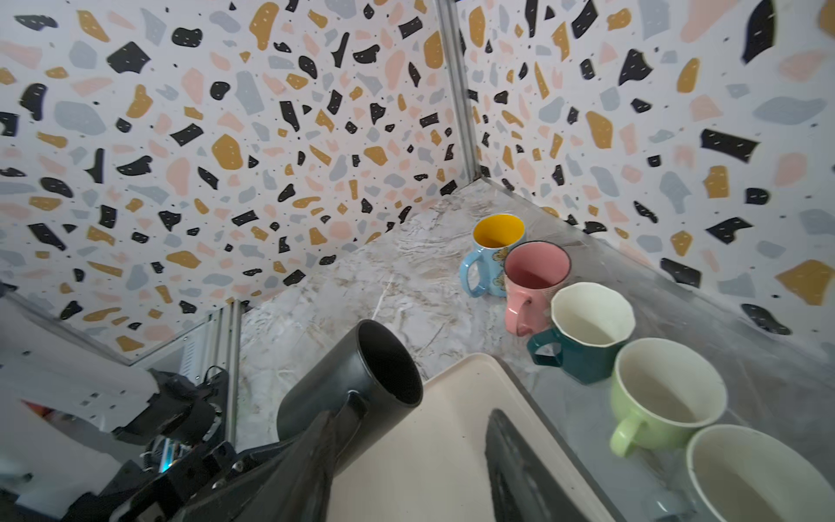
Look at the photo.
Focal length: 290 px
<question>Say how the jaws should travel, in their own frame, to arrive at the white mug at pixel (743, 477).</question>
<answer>It's 292 mm to the right, 187 mm down and 83 mm forward.</answer>
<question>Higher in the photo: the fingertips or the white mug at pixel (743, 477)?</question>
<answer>The fingertips are higher in the photo.</answer>
